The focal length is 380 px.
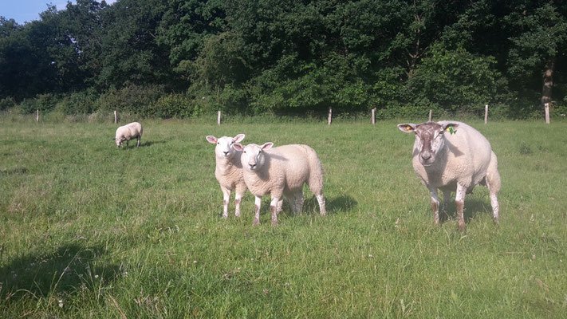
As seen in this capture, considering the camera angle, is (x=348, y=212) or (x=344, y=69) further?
(x=344, y=69)

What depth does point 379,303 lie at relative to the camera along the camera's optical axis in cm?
357

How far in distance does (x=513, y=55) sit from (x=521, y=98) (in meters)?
3.91

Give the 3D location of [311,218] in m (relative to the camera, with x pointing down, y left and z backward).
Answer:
(1.04, -0.49, -6.62)

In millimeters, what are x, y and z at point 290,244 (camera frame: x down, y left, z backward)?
(1189, -100, -5309)

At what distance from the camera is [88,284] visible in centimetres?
366

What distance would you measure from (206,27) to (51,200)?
132ft

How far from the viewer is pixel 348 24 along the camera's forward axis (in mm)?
33219

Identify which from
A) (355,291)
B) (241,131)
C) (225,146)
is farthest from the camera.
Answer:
(241,131)

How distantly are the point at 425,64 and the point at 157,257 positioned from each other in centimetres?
3109

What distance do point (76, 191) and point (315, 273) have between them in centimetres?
672

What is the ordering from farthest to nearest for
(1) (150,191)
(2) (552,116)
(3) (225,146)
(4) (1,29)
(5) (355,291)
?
(4) (1,29)
(2) (552,116)
(1) (150,191)
(3) (225,146)
(5) (355,291)

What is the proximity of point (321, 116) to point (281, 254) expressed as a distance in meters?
27.3

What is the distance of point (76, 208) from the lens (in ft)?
23.2

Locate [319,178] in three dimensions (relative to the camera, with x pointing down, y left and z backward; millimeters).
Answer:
(368, -705, -7449)

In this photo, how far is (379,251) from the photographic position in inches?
195

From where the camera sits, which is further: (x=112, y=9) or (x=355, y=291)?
(x=112, y=9)

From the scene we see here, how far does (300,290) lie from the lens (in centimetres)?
391

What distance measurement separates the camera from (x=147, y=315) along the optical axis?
3.18 m

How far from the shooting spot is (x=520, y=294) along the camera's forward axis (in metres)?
3.79

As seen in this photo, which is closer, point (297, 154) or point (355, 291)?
point (355, 291)

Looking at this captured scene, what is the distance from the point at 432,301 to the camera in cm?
367

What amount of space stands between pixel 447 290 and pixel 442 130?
9.07 ft
